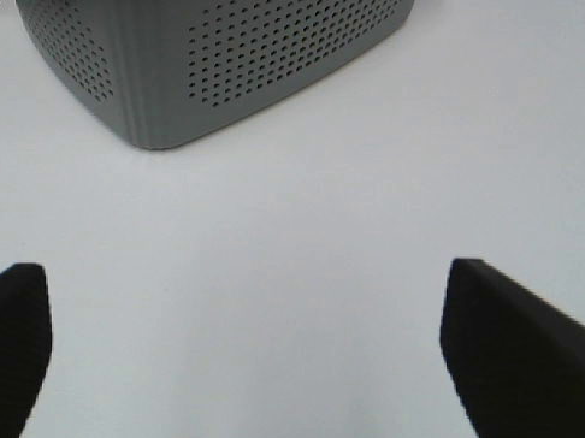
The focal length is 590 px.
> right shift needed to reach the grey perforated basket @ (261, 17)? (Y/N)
Y
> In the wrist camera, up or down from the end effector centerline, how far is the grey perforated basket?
0.9 cm up
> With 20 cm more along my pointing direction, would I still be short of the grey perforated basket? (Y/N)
Y
